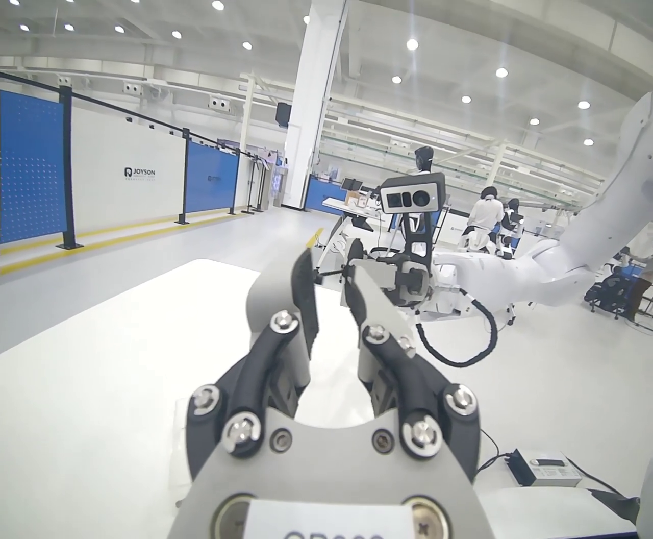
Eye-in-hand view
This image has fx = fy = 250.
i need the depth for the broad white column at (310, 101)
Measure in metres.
around 4.18 m
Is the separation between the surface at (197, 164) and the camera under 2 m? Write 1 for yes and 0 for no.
0
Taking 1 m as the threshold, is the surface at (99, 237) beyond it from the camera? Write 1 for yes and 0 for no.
1
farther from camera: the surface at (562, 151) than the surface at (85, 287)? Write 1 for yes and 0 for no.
1
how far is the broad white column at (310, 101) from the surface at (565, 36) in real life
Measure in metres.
around 3.93 m
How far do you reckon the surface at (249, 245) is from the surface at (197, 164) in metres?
around 1.22 m
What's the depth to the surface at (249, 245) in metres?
around 2.96 m
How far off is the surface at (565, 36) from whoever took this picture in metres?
around 2.92 m
